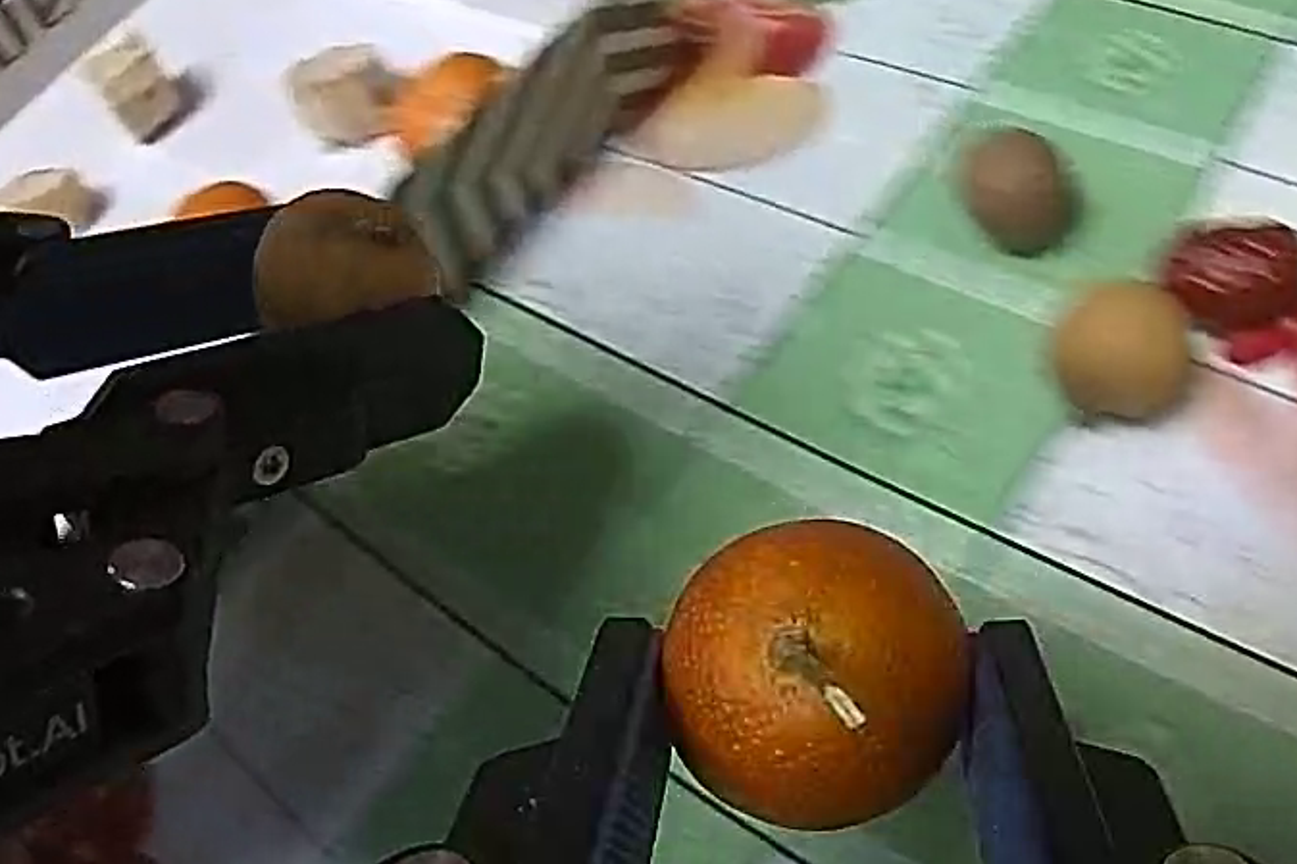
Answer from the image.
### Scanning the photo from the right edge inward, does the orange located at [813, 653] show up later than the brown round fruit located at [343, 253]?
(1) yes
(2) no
2

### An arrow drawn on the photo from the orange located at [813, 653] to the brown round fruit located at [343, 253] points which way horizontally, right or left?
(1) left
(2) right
1

